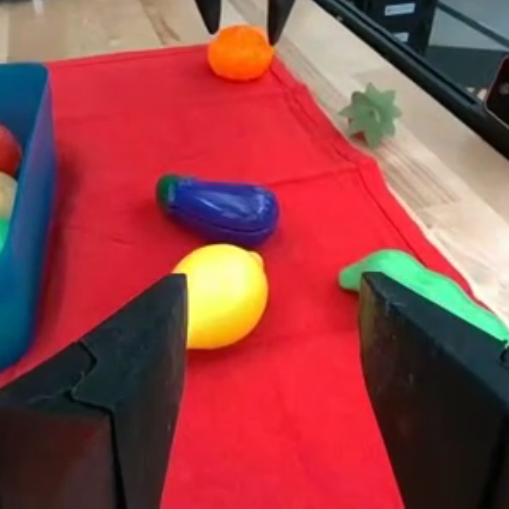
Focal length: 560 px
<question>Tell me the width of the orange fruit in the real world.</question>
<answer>That'd be about 52 millimetres.</answer>
